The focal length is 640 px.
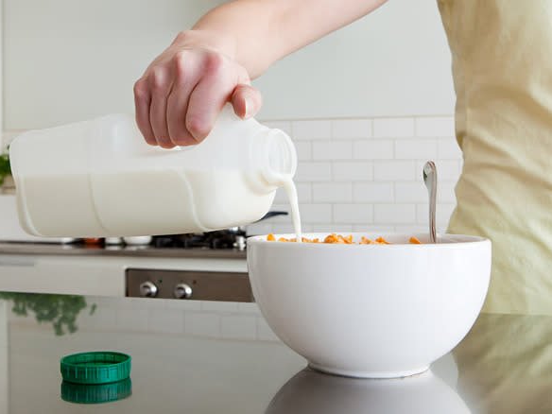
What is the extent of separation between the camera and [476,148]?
0.93 m

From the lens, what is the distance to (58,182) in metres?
0.79

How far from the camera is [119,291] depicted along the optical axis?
221 centimetres

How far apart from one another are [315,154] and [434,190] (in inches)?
80.9

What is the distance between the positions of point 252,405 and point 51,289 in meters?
2.03

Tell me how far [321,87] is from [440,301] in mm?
2225

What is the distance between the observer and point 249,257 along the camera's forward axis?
518mm

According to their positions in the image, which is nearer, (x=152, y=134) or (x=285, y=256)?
(x=285, y=256)

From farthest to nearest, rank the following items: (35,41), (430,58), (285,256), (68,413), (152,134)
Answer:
(35,41), (430,58), (152,134), (285,256), (68,413)

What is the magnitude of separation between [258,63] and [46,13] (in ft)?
8.00

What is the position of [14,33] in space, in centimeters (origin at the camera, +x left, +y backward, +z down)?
(121, -302, -80)

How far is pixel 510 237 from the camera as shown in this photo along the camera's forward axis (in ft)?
2.85

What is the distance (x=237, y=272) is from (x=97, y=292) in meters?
0.52

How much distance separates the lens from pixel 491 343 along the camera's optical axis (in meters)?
0.59

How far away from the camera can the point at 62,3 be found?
2921mm

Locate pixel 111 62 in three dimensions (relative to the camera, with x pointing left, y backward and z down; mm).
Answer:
(721, -2838, -631)

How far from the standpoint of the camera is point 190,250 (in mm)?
2153

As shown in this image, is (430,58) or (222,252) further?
(430,58)

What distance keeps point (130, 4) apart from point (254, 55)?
218 cm

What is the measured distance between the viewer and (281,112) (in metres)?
2.66

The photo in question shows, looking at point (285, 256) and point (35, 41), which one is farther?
point (35, 41)

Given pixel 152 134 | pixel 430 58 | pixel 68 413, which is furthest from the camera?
pixel 430 58

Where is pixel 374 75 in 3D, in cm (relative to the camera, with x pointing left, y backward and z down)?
(-39, -255, -52)
